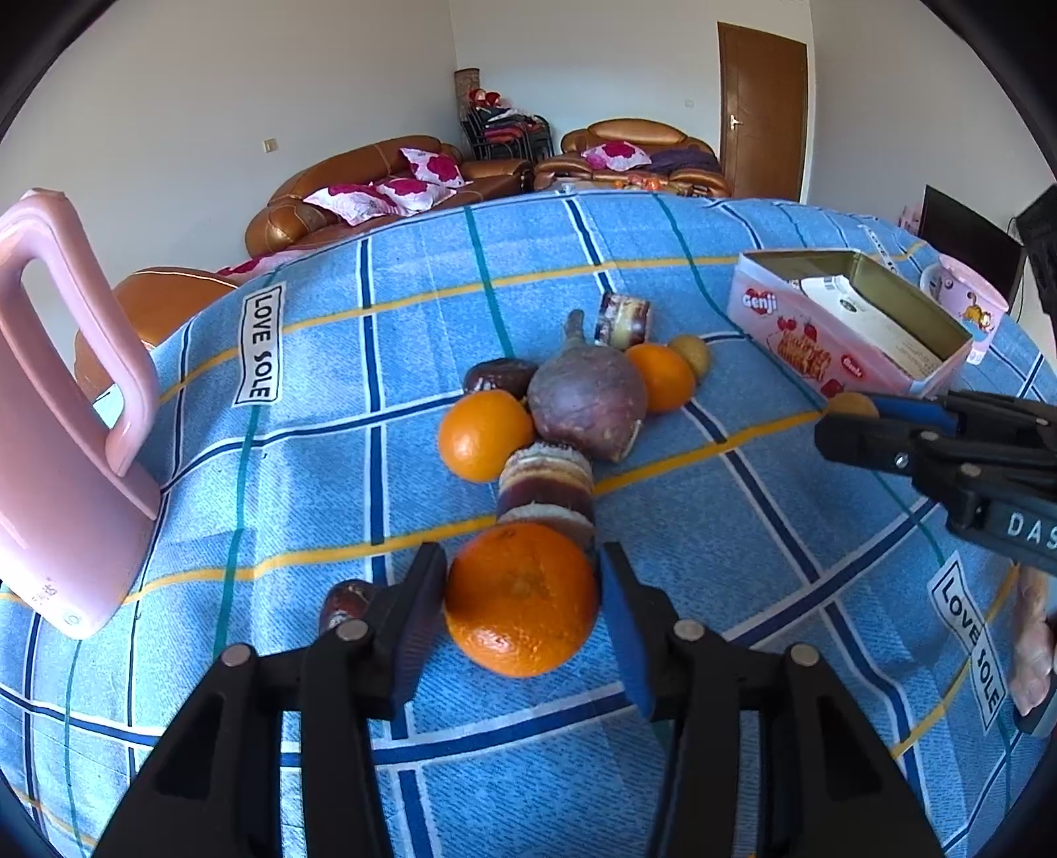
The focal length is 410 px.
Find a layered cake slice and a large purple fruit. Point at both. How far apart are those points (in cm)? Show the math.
Layered cake slice: pixel (547, 492), depth ≈ 12.7 cm
Large purple fruit: pixel (586, 403), depth ≈ 14.4 cm
Offset across the image ≈ 3.4 cm
Depth offset = 14.4 - 12.7 = 1.7 cm
Distance = sqrt(offset across the image^2 + depth offset^2) = sqrt(3.4^2 + 1.7^2) = 3.8 cm
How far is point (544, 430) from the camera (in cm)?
15.7
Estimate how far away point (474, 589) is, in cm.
10.5
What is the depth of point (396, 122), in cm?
233.3
